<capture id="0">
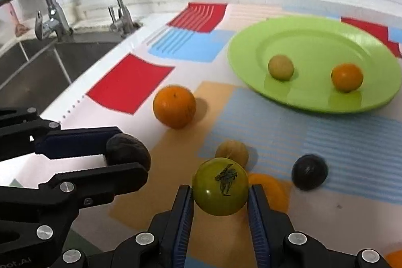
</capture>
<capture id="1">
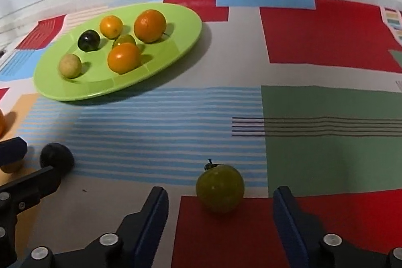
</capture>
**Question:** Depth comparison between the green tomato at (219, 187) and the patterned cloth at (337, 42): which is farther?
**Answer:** patterned cloth

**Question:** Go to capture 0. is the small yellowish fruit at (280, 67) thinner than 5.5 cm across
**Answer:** Yes

